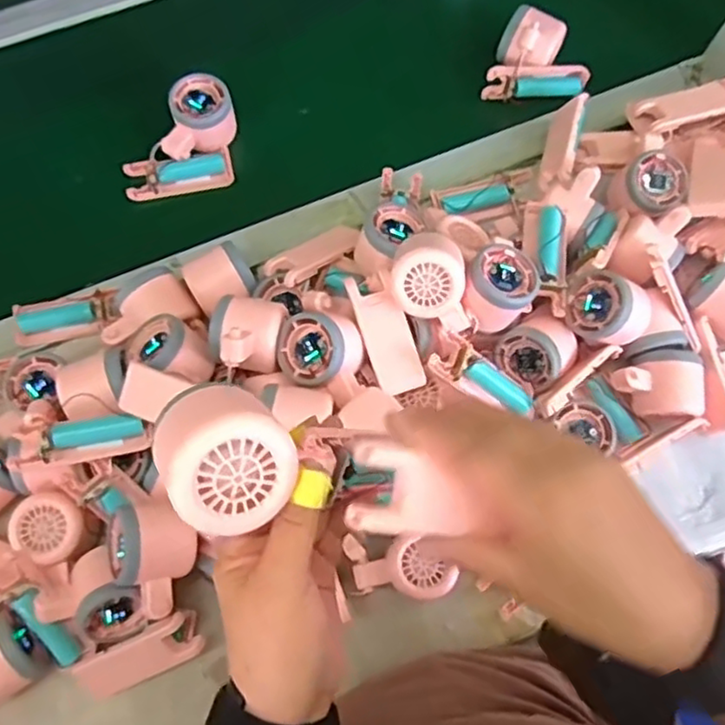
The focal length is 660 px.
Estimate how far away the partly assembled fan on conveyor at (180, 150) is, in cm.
66.3
